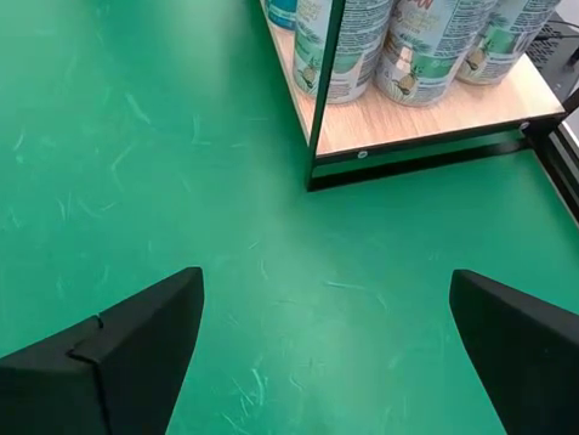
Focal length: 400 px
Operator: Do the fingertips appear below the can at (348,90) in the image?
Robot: yes
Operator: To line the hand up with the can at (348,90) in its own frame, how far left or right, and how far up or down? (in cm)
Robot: right: 3, up: 4
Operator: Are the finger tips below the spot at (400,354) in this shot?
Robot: no
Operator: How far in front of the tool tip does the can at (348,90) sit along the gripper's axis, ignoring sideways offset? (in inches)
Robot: 7
